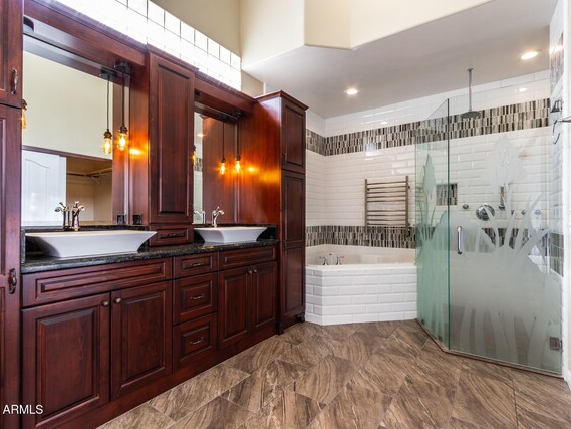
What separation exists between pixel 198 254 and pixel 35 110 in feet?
4.27

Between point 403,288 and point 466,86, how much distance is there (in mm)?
2391

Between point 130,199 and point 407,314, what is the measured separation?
2.87 m

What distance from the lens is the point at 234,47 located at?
10.2ft

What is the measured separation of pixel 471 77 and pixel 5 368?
4226 mm

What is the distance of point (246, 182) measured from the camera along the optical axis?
10.2ft

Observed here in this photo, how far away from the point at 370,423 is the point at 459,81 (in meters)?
3.39

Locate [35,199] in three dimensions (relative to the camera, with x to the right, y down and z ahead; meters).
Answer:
(-1.49, -0.09, 1.84)

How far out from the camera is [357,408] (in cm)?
173

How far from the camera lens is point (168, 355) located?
1906 millimetres

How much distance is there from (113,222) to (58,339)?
93cm

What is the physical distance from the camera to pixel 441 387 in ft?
6.36

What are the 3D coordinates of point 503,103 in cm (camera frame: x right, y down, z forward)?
(183, -92, 249)

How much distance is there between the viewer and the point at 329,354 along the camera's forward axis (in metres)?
2.44

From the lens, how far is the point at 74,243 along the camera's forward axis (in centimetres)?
155

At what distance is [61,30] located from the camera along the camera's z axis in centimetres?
175

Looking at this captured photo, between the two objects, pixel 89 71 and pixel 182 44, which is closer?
pixel 89 71

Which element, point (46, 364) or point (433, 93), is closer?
point (46, 364)

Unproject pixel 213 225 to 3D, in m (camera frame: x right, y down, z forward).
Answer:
(-0.68, 0.10, 2.87)

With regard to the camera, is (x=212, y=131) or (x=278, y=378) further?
(x=212, y=131)

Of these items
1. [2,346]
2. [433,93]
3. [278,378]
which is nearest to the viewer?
[2,346]

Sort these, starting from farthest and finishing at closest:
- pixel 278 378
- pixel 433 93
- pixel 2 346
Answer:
pixel 433 93 > pixel 278 378 > pixel 2 346

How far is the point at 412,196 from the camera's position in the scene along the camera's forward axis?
3772 millimetres
